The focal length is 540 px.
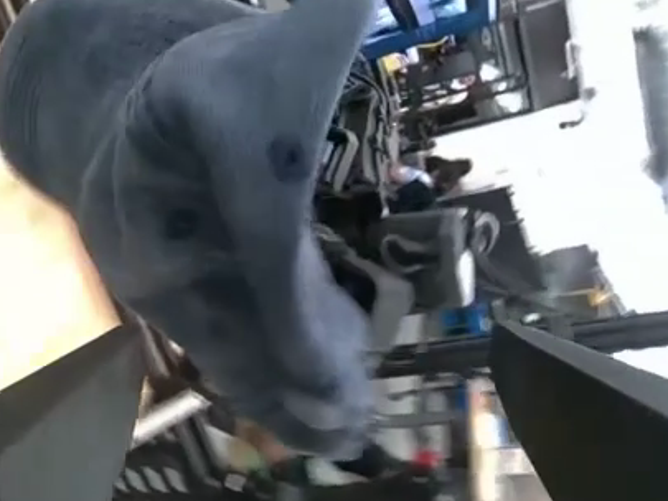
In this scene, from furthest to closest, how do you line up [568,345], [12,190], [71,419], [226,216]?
[12,190]
[226,216]
[568,345]
[71,419]

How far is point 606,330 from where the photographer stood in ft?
2.235

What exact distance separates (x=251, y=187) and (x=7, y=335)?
588 millimetres

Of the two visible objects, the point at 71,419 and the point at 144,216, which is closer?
the point at 71,419

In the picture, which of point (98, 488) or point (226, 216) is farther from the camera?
point (226, 216)

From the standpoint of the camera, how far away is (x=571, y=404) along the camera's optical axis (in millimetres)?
87

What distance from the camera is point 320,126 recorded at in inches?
5.55

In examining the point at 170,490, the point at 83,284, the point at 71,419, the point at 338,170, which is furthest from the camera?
the point at 170,490

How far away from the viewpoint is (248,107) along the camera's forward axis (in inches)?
5.48

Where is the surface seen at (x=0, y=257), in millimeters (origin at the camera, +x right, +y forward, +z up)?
(-405, 599, -9)

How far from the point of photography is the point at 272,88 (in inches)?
5.44

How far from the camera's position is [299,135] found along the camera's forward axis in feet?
0.462

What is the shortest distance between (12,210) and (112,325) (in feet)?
0.775

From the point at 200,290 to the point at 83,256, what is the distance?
662mm

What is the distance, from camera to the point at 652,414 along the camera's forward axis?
0.239ft

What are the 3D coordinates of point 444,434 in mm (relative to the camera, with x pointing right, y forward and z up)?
(944, 4866, -1616)

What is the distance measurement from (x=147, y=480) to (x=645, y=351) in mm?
773

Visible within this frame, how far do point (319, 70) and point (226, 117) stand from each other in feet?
0.089

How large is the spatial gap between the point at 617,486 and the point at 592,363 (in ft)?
0.059

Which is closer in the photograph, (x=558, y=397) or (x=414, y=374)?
(x=558, y=397)

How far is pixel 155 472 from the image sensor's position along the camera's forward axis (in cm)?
88.6

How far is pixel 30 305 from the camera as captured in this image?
2.075 ft

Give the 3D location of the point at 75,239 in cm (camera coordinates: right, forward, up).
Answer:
(-37.6, 73.0, 1.5)
